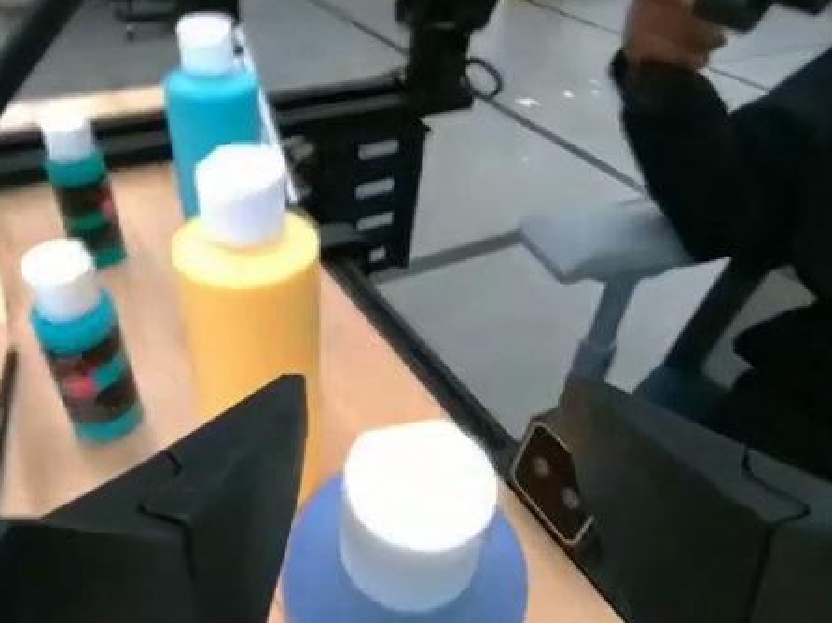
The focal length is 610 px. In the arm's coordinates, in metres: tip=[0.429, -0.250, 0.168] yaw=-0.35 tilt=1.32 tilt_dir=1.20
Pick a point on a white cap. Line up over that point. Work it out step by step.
White cap: at (418, 504)
Spot straight below the gripper: (437, 433)
Gap right in the picture ~ -0.004 m
Gap up in the picture ~ -0.013 m
Picture right, in the arm's axes = (cos(yaw), sin(yaw)) = (cos(-0.35), sin(-0.35)) = (0.939, -0.343)
Picture up, in the arm's axes = (-sin(yaw), cos(yaw)) = (0.343, 0.939)
Move = gap right * picture right + gap up * picture up = -0.004 * (0.939, -0.343) + (-0.013) * (0.343, 0.939) = (-0.008, -0.011) m
New position = tip + move = (0.429, -0.250) + (-0.008, -0.011) = (0.421, -0.261) m
Length of the move = sqrt((-0.008)**2 + (-0.011)**2) = 0.014 m
Lined up to begin with (within 0.02 m)? 0.014 < 0.02, so yes
